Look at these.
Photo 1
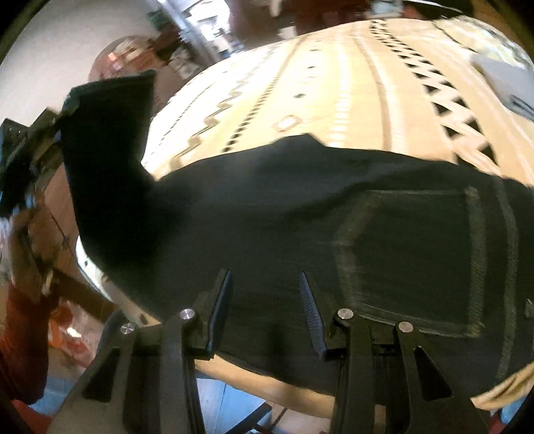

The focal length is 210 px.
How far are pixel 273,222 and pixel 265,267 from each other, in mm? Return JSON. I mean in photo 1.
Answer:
{"answer_mm": 50}
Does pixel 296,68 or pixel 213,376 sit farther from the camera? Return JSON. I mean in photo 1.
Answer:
{"answer": "pixel 296,68"}
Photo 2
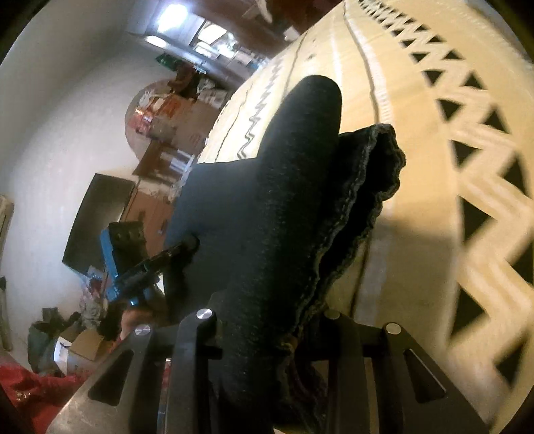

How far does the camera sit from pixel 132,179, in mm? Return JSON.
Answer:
{"answer_mm": 1607}
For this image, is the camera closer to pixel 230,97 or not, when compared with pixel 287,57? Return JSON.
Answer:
{"answer": false}
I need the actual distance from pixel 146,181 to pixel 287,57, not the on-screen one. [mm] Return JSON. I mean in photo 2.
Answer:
{"answer_mm": 1586}
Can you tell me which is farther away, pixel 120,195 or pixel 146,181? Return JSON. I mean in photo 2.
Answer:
{"answer": "pixel 146,181"}
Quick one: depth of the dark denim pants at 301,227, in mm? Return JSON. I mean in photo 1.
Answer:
{"answer_mm": 202}
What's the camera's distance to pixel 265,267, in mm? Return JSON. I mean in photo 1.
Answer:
{"answer_mm": 195}
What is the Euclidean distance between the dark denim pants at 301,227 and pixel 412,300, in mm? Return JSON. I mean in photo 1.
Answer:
{"answer_mm": 126}
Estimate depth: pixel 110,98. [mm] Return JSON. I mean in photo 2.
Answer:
{"answer_mm": 1580}
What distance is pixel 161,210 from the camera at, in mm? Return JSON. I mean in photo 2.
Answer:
{"answer_mm": 1483}
